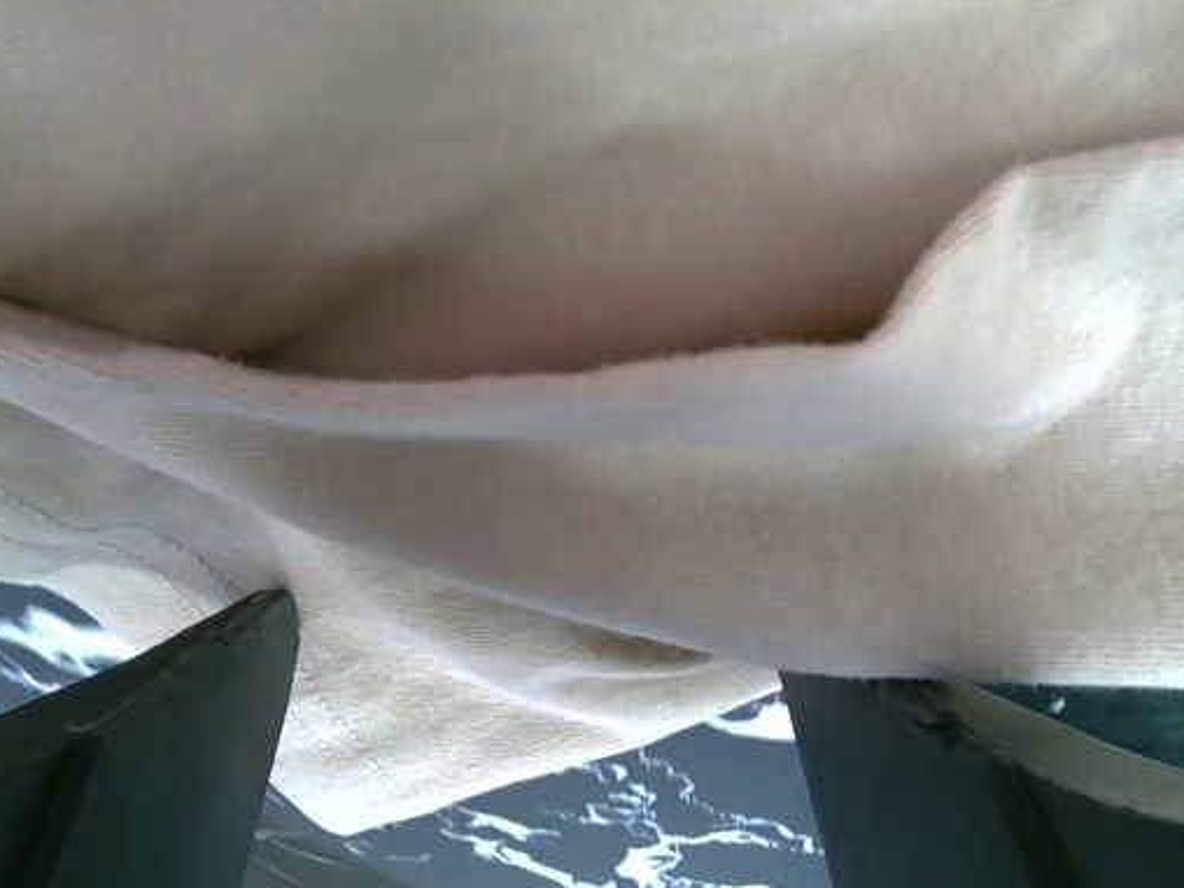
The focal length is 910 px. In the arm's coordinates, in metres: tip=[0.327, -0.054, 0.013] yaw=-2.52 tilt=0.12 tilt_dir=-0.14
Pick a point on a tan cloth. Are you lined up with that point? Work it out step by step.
Tan cloth: at (506, 222)
Where the gripper would land: (537, 622)
Error right in the image ~ -0.004 m
Error up in the image ~ 0.070 m
Image right, in the arm's axes = (cos(yaw), sin(yaw)) = (cos(-2.52), sin(-2.52)) = (-0.813, -0.582)
Image up, in the arm's axes = (-sin(yaw), cos(yaw)) = (0.582, -0.813)
Move = error right * image right + error up * image up = -0.004 * (-0.813, -0.582) + 0.070 * (0.582, -0.813) = (0.044, -0.055) m
Target = tip + move = (0.327, -0.054) + (0.044, -0.055) = (0.371, -0.109) m
Distance to move = sqrt(0.044**2 + (-0.055)**2) = 0.070 m
Lined up (within 0.02 m)? 0.070 >= 0.02, so no
